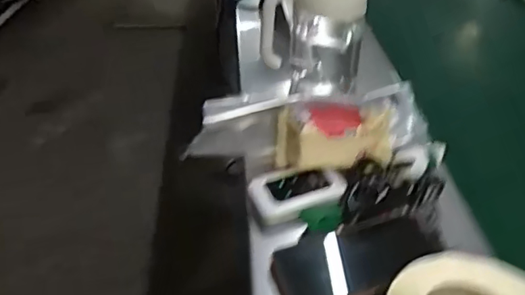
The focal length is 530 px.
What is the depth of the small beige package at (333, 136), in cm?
62.0
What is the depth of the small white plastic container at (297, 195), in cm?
58.3
